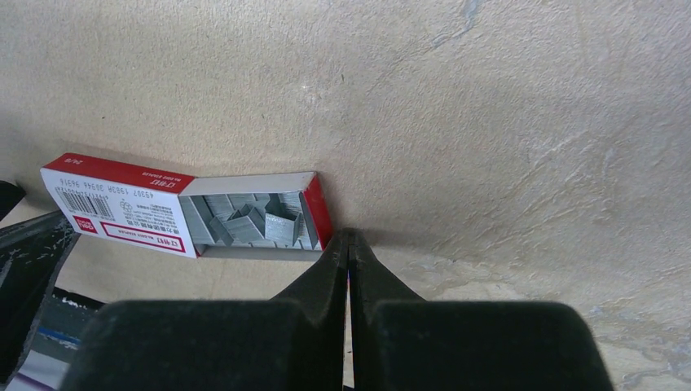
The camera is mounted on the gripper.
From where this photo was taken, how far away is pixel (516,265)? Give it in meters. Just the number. 0.139
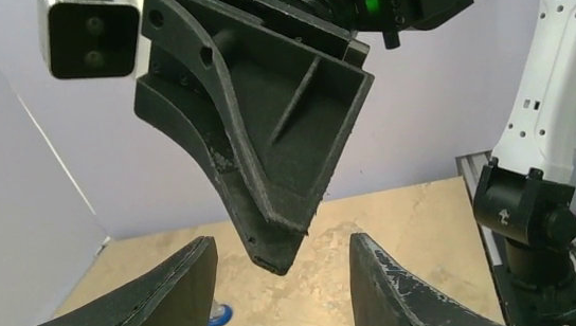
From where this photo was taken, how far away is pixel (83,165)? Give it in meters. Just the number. 0.907
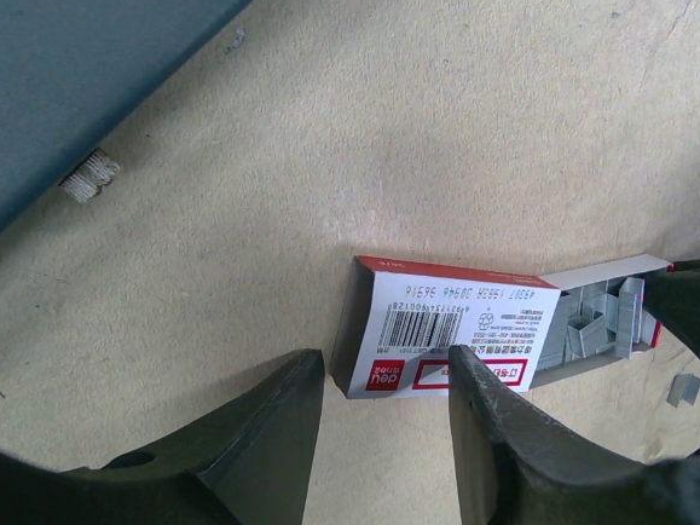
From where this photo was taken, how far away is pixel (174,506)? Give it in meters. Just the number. 0.056
